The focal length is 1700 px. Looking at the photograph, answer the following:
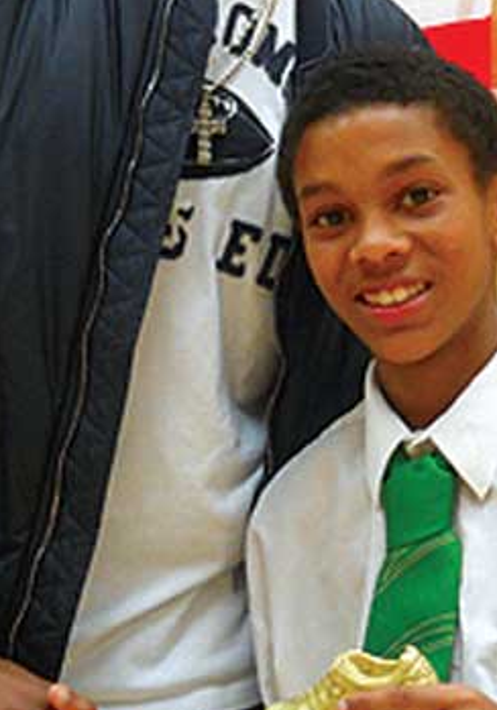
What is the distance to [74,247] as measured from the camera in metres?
1.74

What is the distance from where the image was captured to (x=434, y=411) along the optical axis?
187 cm

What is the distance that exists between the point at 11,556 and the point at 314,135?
0.55 m

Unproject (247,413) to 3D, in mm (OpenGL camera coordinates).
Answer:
(-1, -67, -1947)

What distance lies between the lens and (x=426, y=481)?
177 cm

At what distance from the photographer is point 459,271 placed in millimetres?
1838

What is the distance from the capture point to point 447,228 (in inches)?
72.3

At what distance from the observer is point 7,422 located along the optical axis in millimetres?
1731

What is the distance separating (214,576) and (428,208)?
47 centimetres

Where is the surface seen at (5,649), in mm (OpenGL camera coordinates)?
(-246, -298, -1752)

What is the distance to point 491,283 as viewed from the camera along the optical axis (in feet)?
6.20

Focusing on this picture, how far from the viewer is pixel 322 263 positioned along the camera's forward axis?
1.84m

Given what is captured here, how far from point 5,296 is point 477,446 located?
0.51 m

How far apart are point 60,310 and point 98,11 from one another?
0.34 metres

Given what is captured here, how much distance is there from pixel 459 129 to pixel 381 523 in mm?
450

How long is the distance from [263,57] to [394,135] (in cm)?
22

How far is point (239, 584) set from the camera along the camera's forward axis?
1.93 meters

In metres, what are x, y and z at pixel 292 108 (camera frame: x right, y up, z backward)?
(0.05, 0.28, -1.93)
